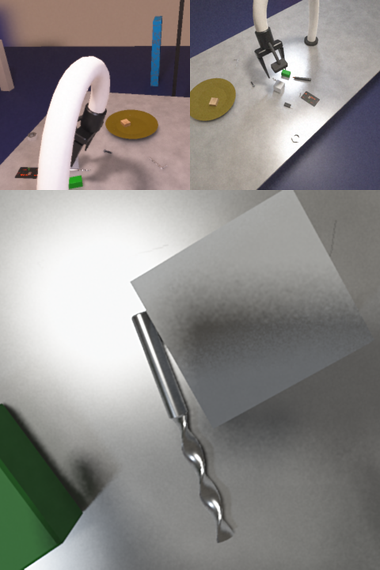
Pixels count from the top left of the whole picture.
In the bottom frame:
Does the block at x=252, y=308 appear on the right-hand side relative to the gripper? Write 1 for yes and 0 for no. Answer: 1
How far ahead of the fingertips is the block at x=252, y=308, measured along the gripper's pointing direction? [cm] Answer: 3.9 centimetres.
